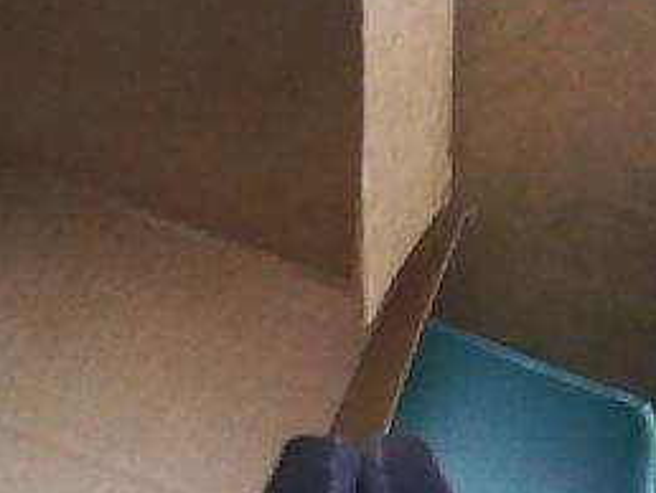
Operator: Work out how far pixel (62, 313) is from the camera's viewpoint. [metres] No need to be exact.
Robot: ~0.48 metres
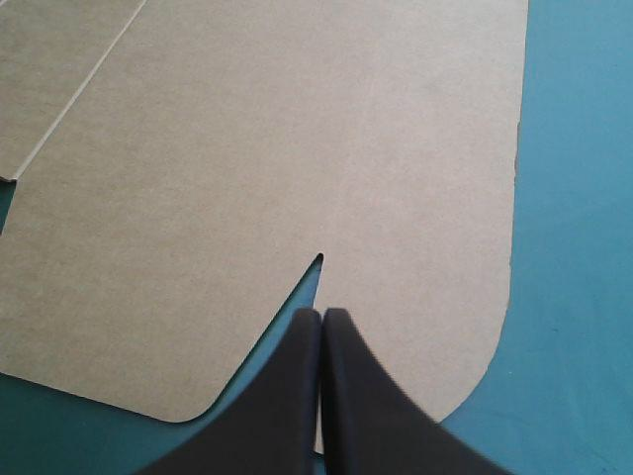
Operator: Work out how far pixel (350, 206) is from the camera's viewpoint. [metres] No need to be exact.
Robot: ~0.28 metres
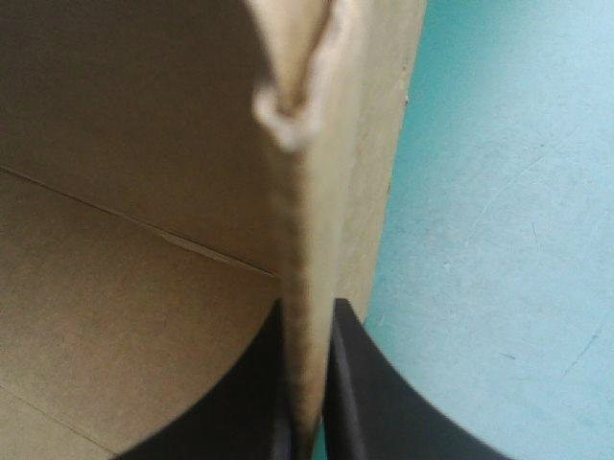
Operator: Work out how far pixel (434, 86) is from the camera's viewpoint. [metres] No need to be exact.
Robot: ~0.30 metres
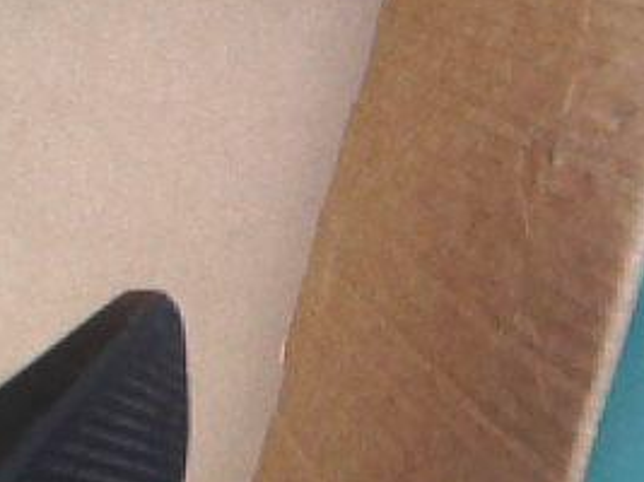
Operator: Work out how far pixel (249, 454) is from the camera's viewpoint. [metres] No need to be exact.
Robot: ~0.30 metres
